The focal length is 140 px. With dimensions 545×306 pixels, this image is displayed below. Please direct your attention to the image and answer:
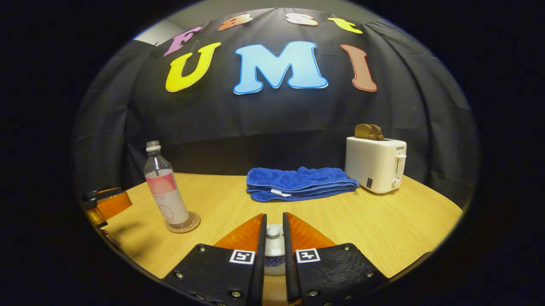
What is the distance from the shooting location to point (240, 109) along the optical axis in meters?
0.508

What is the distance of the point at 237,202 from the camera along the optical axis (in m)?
0.344

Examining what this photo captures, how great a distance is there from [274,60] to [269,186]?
56.9 centimetres

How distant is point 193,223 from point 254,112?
0.469 meters

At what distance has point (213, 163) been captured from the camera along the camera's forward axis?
1.897 ft

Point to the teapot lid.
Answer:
(273,233)

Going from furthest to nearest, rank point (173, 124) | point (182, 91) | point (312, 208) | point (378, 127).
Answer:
1. point (173, 124)
2. point (182, 91)
3. point (378, 127)
4. point (312, 208)

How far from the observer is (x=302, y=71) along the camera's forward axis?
44.5 centimetres

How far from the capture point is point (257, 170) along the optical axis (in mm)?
481

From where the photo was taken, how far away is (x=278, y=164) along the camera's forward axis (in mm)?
555

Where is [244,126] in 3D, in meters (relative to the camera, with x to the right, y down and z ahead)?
(-0.117, -0.136, 0.524)

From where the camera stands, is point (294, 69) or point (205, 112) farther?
point (205, 112)

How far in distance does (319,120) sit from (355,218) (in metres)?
0.414

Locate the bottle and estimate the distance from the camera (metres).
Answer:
(166, 191), 0.178 metres

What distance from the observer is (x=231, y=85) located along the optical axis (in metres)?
0.485

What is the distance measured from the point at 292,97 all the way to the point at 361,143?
31.8 centimetres

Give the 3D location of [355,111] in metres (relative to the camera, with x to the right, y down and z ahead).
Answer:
(0.350, -0.219, 0.475)

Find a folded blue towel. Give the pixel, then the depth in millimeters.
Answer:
(300, 182), 401 millimeters

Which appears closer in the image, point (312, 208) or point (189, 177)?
point (312, 208)

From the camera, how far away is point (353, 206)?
10.84 inches

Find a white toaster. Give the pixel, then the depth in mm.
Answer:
(377, 163), 292 mm

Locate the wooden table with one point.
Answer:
(382, 229)
